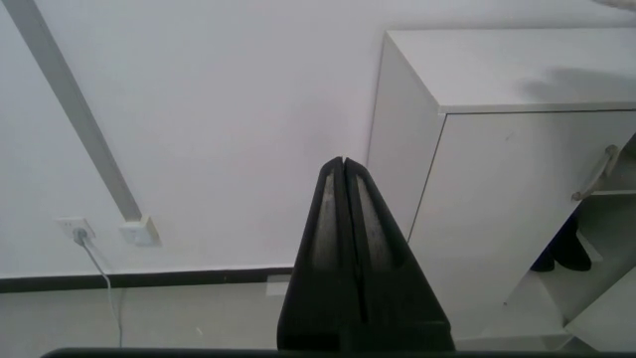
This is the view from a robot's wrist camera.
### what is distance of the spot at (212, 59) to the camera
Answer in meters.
0.486 meters

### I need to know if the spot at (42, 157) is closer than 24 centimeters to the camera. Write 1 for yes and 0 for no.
0

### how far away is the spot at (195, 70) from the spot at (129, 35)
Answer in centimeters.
9.5 centimeters

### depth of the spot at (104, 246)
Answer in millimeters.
755 millimeters

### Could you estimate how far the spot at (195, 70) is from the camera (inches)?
19.5 inches

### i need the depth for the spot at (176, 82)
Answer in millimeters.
506 millimeters

